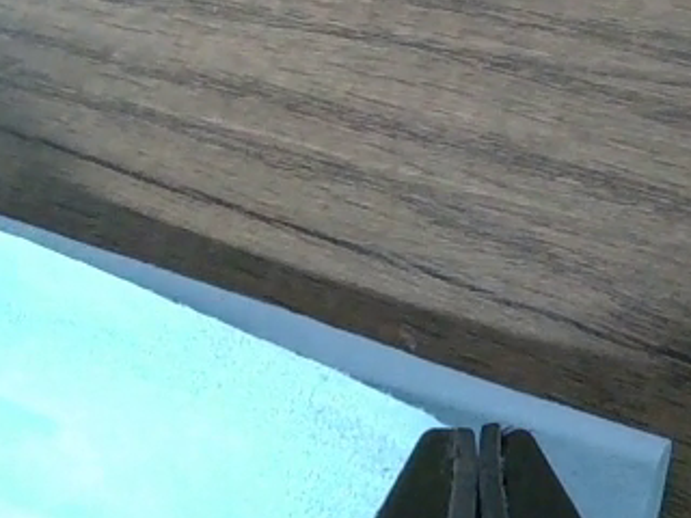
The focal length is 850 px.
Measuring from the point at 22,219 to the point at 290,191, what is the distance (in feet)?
0.193

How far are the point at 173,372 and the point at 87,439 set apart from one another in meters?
0.023

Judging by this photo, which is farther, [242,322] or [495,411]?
[242,322]

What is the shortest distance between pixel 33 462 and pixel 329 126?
3.11 inches

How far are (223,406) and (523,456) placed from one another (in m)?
0.067

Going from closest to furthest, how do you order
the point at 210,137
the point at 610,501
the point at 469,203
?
the point at 610,501 → the point at 469,203 → the point at 210,137

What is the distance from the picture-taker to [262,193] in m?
0.154

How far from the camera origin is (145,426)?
0.485 feet

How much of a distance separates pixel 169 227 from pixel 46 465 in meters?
0.046

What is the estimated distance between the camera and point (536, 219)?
132 mm

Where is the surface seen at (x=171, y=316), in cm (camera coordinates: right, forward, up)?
(-2.8, 14.6, -0.9)

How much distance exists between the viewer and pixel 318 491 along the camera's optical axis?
134 mm

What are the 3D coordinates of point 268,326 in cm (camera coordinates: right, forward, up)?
(-1.2, 14.5, -1.1)

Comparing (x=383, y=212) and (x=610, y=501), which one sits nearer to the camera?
(x=610, y=501)

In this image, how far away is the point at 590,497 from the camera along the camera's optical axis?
11.6 centimetres

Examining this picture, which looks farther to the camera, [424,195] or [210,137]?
[210,137]

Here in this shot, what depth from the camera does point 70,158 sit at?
0.571ft

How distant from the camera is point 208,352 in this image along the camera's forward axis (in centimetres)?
14.2

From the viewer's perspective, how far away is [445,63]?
14.4 cm

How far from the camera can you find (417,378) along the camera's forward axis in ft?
0.435

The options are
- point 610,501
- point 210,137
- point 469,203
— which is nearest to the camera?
point 610,501

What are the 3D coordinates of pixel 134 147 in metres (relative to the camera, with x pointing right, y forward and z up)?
(-0.040, 0.168, 0.022)

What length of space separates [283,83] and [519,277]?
5.9 centimetres
